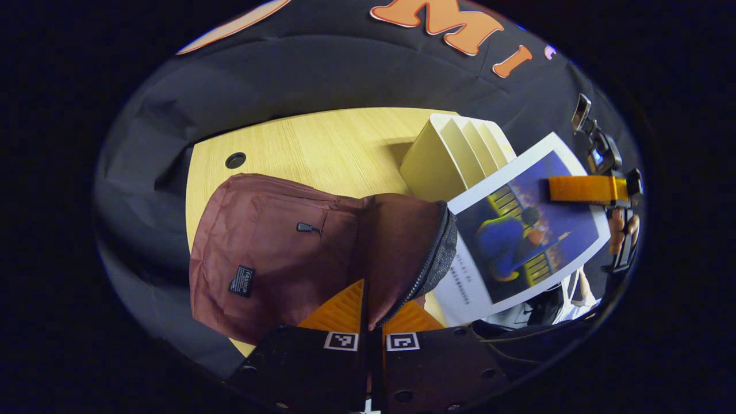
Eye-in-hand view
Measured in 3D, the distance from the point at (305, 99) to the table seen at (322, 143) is 14.8 cm.
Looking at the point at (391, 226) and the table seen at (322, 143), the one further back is the table seen at (322, 143).
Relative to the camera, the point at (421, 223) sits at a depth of 13.7 cm.
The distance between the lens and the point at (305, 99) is 36.2 cm.
